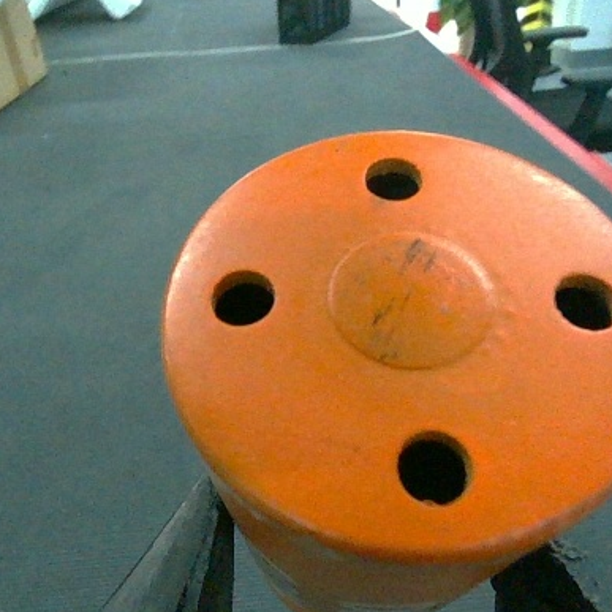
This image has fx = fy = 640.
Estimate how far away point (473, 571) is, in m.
0.07
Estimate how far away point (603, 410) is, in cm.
6.1
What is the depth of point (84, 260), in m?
0.58
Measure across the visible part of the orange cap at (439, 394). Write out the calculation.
True size ≈ 4.9 cm
Opposite edges: (301, 149), (528, 551)
Size in pixels = √((528 - 301)² + (551 - 149)²) = 462 px
